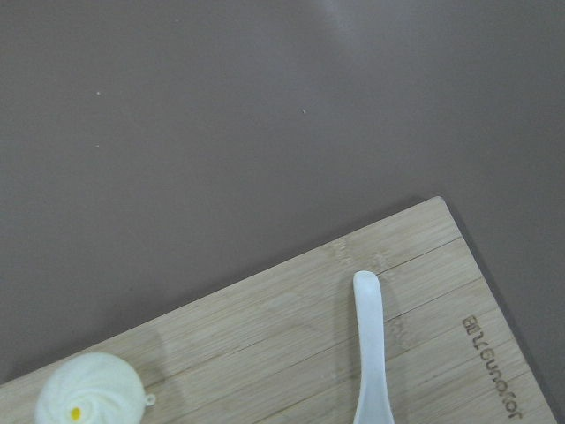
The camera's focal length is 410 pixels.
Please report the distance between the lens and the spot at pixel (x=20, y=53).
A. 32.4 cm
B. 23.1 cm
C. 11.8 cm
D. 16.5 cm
A.
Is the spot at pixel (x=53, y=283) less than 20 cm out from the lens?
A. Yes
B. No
B.
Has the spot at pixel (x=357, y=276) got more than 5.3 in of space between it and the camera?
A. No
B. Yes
B.
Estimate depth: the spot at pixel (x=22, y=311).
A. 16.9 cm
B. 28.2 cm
B.
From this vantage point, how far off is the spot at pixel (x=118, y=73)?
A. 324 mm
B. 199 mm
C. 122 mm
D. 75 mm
A.
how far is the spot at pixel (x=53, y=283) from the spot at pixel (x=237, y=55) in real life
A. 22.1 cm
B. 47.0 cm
A.
